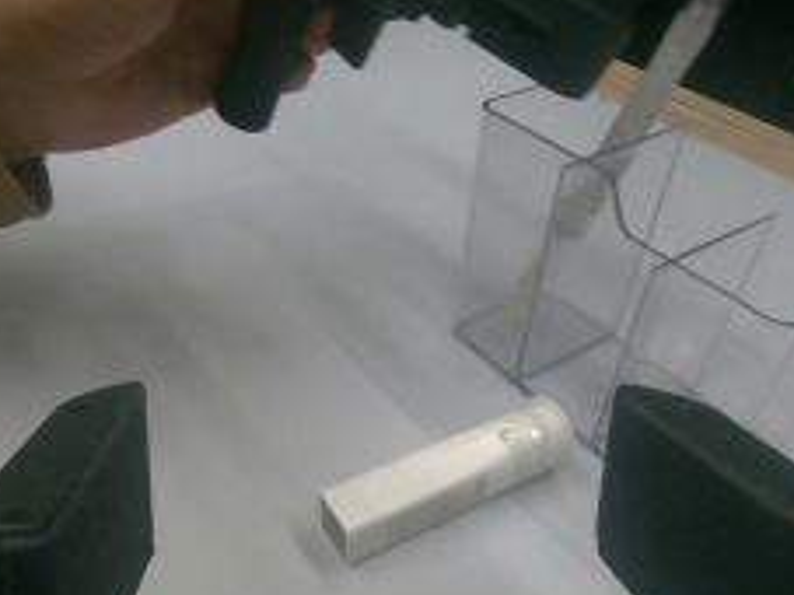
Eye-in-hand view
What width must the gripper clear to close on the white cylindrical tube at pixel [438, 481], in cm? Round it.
2 cm.
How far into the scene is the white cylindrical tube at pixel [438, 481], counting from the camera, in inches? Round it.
10 in.
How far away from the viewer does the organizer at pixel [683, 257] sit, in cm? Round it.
23 cm.
